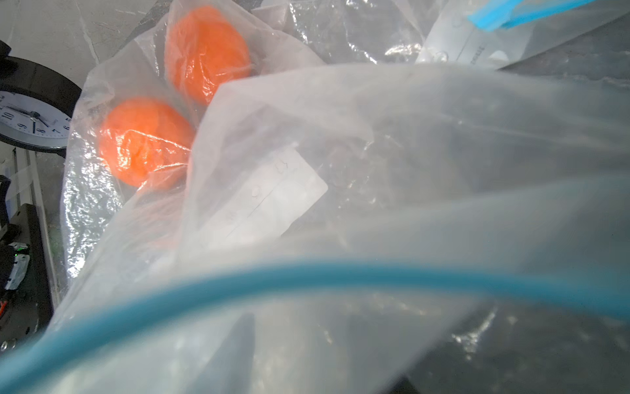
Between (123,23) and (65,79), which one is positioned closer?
(65,79)

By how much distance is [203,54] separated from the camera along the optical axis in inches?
6.74

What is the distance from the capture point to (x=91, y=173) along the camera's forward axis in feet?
0.650

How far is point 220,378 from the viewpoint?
6.1cm

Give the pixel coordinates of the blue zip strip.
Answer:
(307, 276)

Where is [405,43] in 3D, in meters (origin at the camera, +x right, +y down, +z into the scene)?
(0.061, -0.087, 0.134)

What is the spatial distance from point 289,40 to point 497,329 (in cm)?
21.9

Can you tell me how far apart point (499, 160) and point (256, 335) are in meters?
0.146

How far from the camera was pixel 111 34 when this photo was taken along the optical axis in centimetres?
42.4

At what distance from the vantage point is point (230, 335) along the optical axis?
109mm

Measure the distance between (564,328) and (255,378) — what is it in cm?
13.4

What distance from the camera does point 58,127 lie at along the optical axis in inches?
11.13

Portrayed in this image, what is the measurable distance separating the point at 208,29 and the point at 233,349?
0.655 ft

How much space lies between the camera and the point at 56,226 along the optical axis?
0.866 feet

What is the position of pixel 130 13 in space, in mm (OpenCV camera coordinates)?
(-339, -329, 425)

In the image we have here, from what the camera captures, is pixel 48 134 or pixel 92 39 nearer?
pixel 48 134

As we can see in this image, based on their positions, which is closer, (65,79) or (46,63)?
(65,79)

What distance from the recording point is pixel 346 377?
10.1cm
